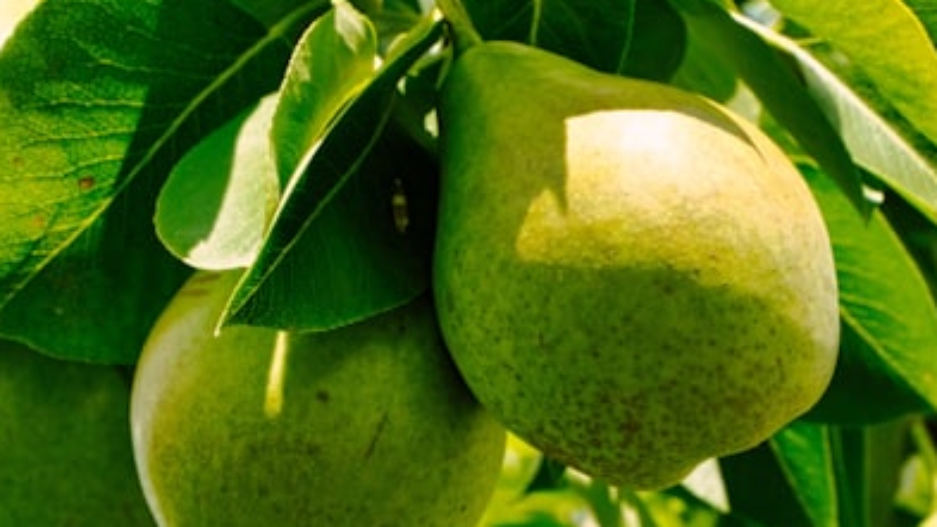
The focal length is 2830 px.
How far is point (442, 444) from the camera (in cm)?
46.7
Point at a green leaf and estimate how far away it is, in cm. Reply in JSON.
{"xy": [94, 153], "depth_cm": 48.8}
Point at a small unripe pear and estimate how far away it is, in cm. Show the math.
Pixel: (625, 265)
Edge pixels: (454, 60), (768, 432)
Size in pixels = √((768 − 454)² + (432 − 60)²) = 487 px
Physical size ≈ 7.7 cm
Depth = focal length × physical size / size in pixels = 2830 × 7.7 / 487 = 44.7 cm
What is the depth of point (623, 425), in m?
0.446
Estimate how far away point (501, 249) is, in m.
0.450
